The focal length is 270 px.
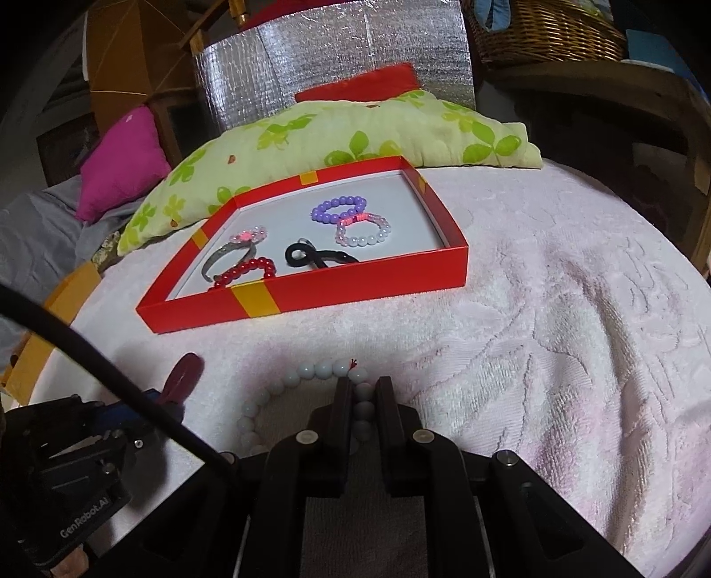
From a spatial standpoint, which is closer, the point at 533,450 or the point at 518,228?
the point at 533,450

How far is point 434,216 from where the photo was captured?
0.222 m

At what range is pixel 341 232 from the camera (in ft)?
0.764

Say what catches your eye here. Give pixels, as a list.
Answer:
- white bead bracelet (320, 370)
- black cable (89, 351)

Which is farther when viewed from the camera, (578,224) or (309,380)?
(578,224)

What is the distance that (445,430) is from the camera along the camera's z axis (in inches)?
4.16

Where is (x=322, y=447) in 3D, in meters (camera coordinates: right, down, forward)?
(-0.011, 0.039, 0.073)

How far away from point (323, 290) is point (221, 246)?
0.647ft

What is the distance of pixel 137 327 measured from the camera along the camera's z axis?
0.217m

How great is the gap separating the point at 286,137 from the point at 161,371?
39.8 centimetres

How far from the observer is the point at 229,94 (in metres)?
0.709

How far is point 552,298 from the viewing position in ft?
0.488

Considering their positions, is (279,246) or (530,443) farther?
(279,246)

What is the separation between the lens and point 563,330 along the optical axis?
0.128m

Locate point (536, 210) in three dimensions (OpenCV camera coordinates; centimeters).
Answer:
(19.9, -11.6, 24.6)

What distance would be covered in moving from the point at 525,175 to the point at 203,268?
467 mm

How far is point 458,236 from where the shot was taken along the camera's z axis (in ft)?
0.548

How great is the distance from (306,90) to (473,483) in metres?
1.077
